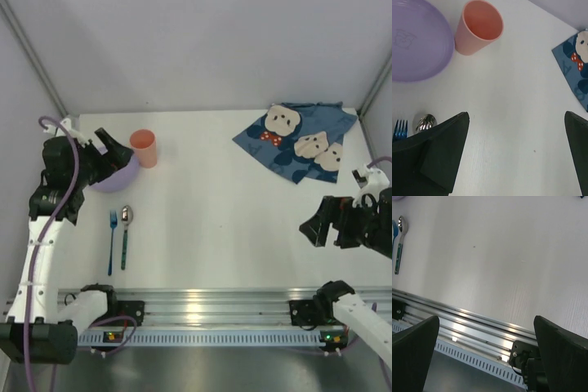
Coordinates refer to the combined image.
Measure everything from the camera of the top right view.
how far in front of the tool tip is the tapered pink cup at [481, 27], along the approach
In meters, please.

About 0.279 m, forward only.

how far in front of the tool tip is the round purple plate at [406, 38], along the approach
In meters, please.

About 0.237 m, forward only.

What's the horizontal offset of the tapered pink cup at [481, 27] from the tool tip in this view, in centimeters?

8.2 cm left to line up with the tapered pink cup at [481, 27].

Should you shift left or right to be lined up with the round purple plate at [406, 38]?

Hmm, left.

